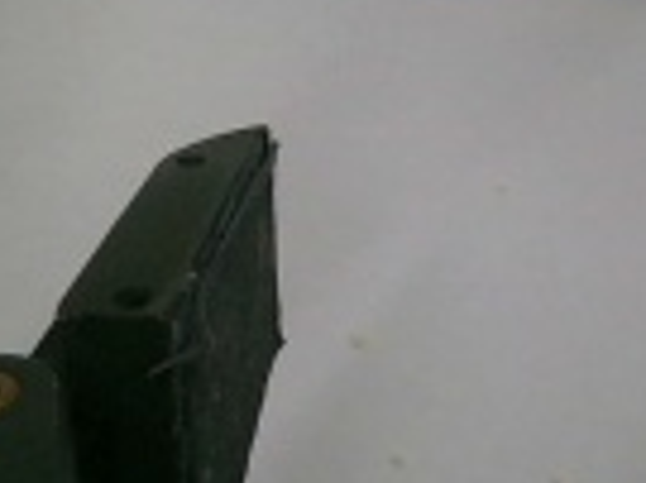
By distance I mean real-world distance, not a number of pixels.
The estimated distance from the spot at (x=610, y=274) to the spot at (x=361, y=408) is 6cm.
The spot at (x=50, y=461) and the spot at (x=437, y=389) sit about 12cm from each other.
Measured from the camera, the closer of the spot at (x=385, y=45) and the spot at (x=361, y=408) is the spot at (x=361, y=408).
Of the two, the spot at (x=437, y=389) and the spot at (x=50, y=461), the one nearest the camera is the spot at (x=50, y=461).
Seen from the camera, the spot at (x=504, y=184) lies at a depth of 20cm.
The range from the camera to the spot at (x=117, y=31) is 19cm.
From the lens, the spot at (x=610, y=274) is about 20cm away.
